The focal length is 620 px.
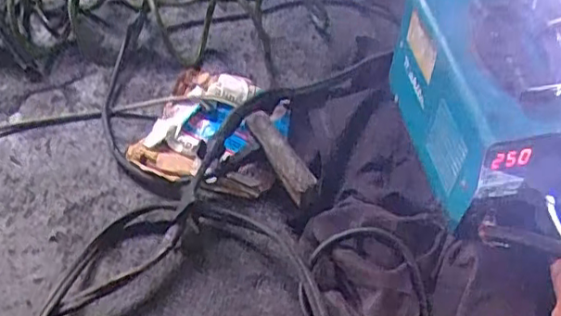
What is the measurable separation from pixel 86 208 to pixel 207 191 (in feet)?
0.40

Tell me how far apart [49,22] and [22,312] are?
1.281ft

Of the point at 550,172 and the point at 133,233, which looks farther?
the point at 133,233

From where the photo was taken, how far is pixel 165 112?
68.9 cm

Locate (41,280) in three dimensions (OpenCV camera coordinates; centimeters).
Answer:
(-22.5, 11.5, 58.0)

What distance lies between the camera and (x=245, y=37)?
77.2cm

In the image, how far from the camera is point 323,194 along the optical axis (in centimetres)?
60.6

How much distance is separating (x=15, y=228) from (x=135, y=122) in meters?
0.17

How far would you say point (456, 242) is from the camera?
0.58 meters

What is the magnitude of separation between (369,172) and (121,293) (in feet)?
0.89

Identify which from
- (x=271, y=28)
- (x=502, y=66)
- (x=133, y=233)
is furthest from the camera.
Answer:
(x=271, y=28)

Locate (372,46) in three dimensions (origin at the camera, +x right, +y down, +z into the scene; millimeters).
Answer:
(108, -131, 722)

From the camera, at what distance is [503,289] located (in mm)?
546

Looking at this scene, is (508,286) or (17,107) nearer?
(508,286)

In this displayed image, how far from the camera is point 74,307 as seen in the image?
1.826 feet

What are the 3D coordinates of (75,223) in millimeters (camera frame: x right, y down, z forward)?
(-205, 66, 616)

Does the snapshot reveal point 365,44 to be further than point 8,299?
Yes

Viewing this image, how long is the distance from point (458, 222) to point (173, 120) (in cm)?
31.6

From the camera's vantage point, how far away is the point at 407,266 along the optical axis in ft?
1.85

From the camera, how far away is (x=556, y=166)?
546 millimetres

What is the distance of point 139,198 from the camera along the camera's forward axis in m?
0.63

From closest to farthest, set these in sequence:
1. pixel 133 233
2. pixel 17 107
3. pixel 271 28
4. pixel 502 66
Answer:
pixel 502 66
pixel 133 233
pixel 17 107
pixel 271 28

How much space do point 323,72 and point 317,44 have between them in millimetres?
59
